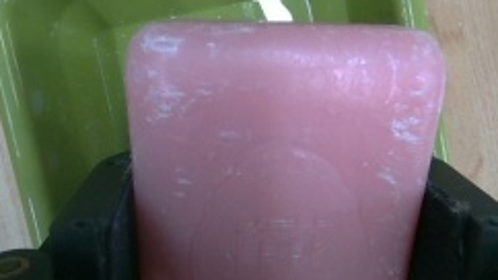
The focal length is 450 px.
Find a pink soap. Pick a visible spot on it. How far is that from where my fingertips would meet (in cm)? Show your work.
Where the fingertips would meet: at (277, 203), depth ≈ 11.2 cm
Pink soap: at (282, 112), depth ≈ 6.3 cm
Forward = object depth - fingertip depth = 6.3 - 11.2 = -4.9 cm
Right of the fingertips ≈ -0.3 cm
Down from the fingertips ≈ -1.6 cm
Straight-line distance = √(forward² + right² + down²) = √((-4.9)² + (-0.3)² + (-1.6)²) = 5.2 cm
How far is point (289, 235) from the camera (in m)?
0.068
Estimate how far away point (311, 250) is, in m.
0.069
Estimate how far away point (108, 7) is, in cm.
10.6
